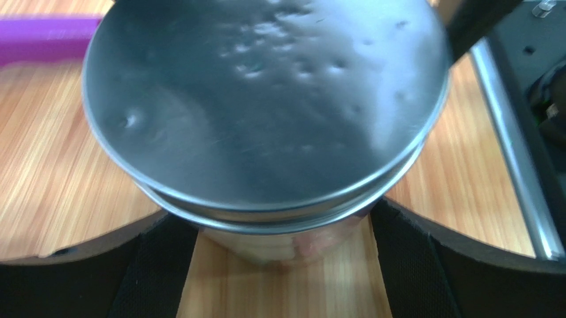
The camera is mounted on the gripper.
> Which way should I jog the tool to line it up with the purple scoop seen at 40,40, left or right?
Easy: left.
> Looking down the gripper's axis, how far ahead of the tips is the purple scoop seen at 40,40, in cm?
The purple scoop seen at 40,40: 8.4 centimeters.
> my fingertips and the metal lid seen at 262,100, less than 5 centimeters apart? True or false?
false
